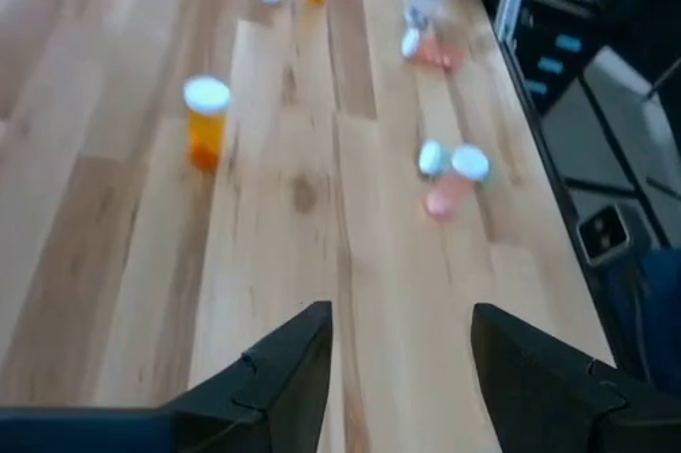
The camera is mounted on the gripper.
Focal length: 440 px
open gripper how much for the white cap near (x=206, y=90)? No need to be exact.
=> Approximately 1 inch
